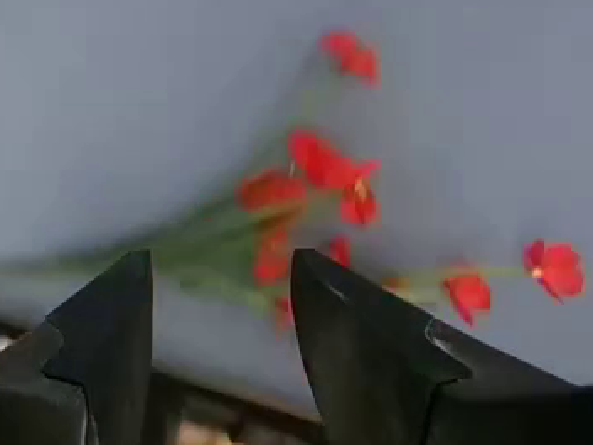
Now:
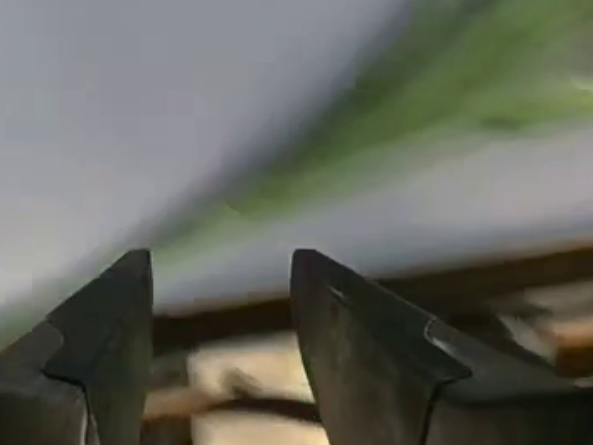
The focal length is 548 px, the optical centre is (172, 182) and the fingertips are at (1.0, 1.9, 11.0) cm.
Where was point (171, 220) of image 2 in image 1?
[30, 262]
